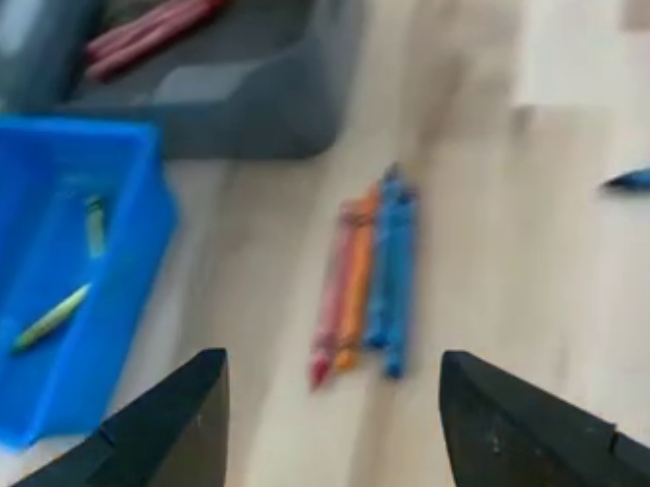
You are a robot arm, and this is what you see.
### Which is the farther of the blue bin at (0, 264) and the grey bin at (244, 87) from the gripper's fingertips?
A: the blue bin
B: the grey bin
A

### The blue crayon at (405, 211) right of jaws?
A: Yes
B: No
A

